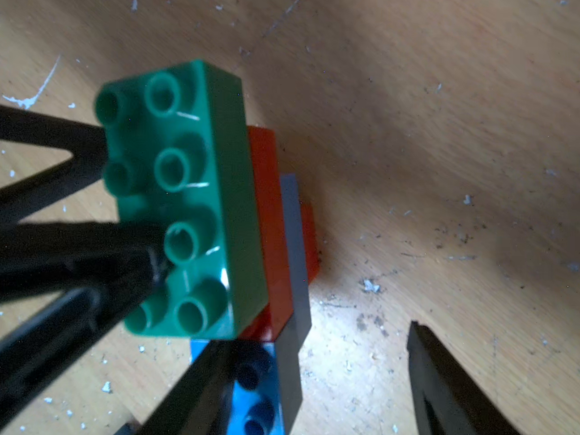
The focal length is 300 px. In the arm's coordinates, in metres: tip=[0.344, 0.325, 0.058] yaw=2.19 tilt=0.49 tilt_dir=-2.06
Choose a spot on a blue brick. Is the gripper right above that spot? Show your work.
Blue brick: at (259, 375)
Spot straight below the gripper: (338, 284)
Gap right in the picture ≈ -0.013 m
Gap up in the picture ≈ -0.003 m
Picture right, in the arm's axes = (cos(yaw), sin(yaw)) = (cos(2.19), sin(2.19)) = (-0.580, 0.814)
Picture up, in the arm's axes = (-sin(yaw), cos(yaw)) = (-0.814, -0.580)
Move = gap right × picture right + gap up × picture up = -0.013 × (-0.580, 0.814) + (-0.003) × (-0.814, -0.580) = (0.010, -0.009) m
Goal = tip + move = (0.344, 0.325) + (0.010, -0.009) = (0.354, 0.316) m
Distance to move = √(0.010² + (-0.009)²) = 0.013 m
Lined up (within 0.02 m)? 0.013 < 0.02, so yes
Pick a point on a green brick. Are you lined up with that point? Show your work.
Green brick: at (183, 194)
Spot straight below the gripper: (338, 284)
Gap right in the picture ≈ -0.025 m
Gap up in the picture ≈ 0.046 m
Picture right, in the arm's axes = (cos(yaw), sin(yaw)) = (cos(2.19), sin(2.19)) = (-0.580, 0.814)
Picture up, in the arm's axes = (-sin(yaw), cos(yaw)) = (-0.814, -0.580)
Move = gap right × picture right + gap up × picture up = -0.025 × (-0.580, 0.814) + 0.046 × (-0.814, -0.580) = (-0.023, -0.047) m
Goal = tip + move = (0.344, 0.325) + (-0.023, -0.047) = (0.321, 0.278) m
Distance to move = √((-0.023)² + (-0.047)²) = 0.052 m
Lined up (within 0.02 m)? 0.052 ≥ 0.02, so no
